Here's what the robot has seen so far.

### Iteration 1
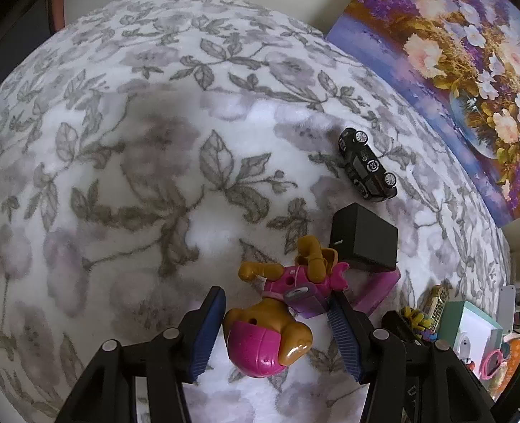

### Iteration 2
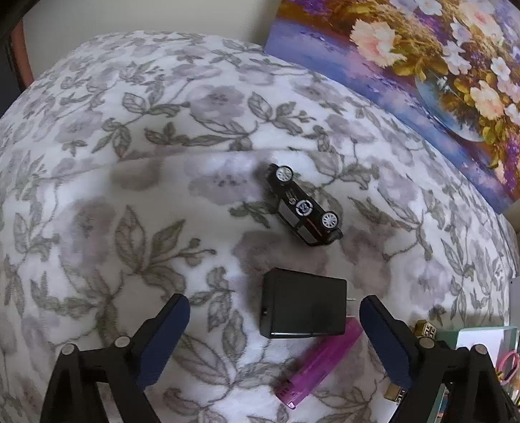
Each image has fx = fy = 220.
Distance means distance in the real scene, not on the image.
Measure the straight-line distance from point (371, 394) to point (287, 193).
~17.8 centimetres

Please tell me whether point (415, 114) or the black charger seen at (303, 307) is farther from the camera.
point (415, 114)

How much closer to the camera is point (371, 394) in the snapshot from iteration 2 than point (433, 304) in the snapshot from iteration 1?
4.2 centimetres

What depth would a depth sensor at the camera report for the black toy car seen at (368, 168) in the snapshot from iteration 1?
~16.5 centimetres

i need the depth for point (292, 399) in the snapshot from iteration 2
~10.3 centimetres

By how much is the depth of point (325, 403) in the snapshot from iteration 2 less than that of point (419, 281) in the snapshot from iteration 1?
6.5 centimetres

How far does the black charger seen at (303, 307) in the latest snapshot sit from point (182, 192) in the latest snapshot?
~12.0 centimetres

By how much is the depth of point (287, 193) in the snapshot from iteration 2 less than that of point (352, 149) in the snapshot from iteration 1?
2.4 centimetres

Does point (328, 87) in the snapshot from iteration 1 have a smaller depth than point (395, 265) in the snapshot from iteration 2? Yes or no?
no

